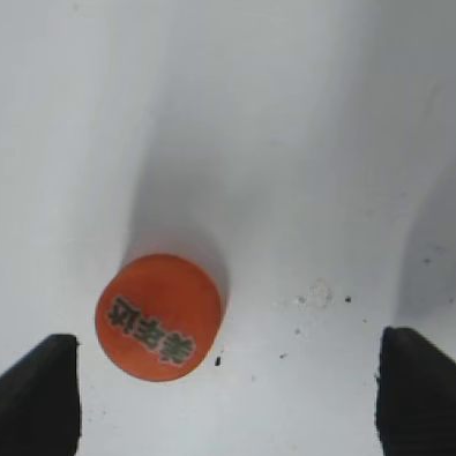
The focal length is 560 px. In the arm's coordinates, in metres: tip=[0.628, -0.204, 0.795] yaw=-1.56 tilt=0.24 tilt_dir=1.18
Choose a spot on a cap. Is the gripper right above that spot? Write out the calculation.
Cap: pixel (158, 315)
Where the gripper would land: (240, 349)
Offset right in the image: about -0.016 m
Offset up in the image: about 0.012 m
Image right, in the arm's axes = (cos(yaw), sin(yaw)) = (cos(-1.56), sin(-1.56)) = (0.011, -1.000)
Image up, in the arm's axes = (-sin(yaw), cos(yaw)) = (1.000, 0.011)
Move = offset right * image right + offset up * image up = -0.016 * (0.011, -1.000) + 0.012 * (1.000, 0.011) = (0.012, 0.016) m
Goal = tip + move = (0.628, -0.204) + (0.012, 0.016) = (0.640, -0.188) m
Distance to move = sqrt(0.012^2 + 0.016^2) = 0.02000 m
Lined up (within 0.02 m)? 0.02000 >= 0.02, so no
